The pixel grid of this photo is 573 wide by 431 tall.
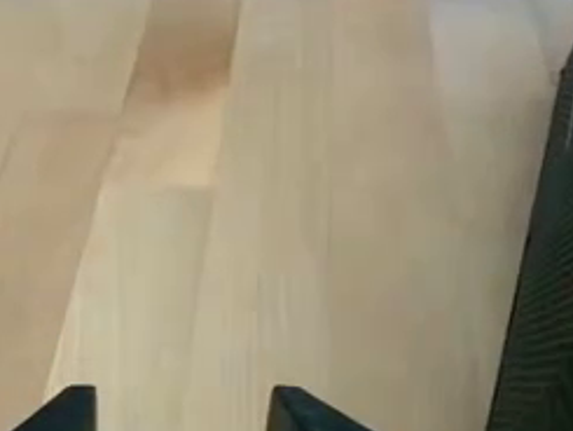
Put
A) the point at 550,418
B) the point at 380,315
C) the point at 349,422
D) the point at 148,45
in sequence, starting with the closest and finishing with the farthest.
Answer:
the point at 349,422, the point at 550,418, the point at 380,315, the point at 148,45

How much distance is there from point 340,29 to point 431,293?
169 millimetres

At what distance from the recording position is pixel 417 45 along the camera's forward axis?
39.4cm

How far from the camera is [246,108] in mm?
356

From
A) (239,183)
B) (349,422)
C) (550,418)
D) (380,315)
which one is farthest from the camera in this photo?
(239,183)

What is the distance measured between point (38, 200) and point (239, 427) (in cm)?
13.4

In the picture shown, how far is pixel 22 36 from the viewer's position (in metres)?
0.393

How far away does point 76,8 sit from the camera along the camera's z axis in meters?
0.412

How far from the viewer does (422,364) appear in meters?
0.266

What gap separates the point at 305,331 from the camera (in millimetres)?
272

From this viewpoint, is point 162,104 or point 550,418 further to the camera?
point 162,104

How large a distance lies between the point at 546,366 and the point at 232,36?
25.0cm

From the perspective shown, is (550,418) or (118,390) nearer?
(550,418)

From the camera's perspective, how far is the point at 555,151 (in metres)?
0.306

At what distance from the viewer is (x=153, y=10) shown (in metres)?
0.413

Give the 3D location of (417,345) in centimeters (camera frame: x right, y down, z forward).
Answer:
(4.3, 4.5, 27.0)

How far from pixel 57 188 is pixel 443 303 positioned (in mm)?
160

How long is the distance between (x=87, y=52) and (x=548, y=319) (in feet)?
0.863

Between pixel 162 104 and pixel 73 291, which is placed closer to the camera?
pixel 73 291

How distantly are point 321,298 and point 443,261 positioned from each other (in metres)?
0.048

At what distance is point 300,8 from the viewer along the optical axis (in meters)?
0.416

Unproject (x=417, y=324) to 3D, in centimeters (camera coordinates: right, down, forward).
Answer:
(4.4, 3.8, 27.7)

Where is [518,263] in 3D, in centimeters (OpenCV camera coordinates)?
(8.2, 1.8, 30.1)
